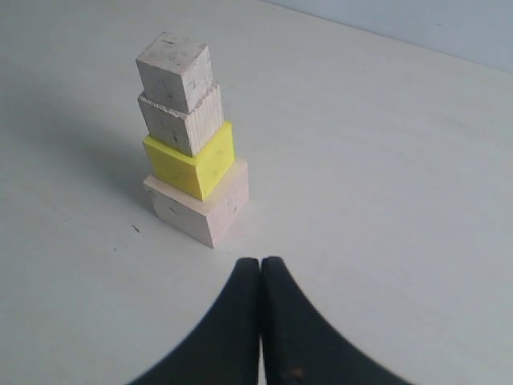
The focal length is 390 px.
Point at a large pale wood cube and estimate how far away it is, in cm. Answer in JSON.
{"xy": [205, 220], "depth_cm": 39.8}
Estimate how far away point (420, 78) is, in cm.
60.4
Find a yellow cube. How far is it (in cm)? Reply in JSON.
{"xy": [195, 176], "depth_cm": 36.1}
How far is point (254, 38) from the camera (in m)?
0.674
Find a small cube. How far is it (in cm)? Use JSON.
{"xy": [175, 68], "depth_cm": 28.7}
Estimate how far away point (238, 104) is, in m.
0.586
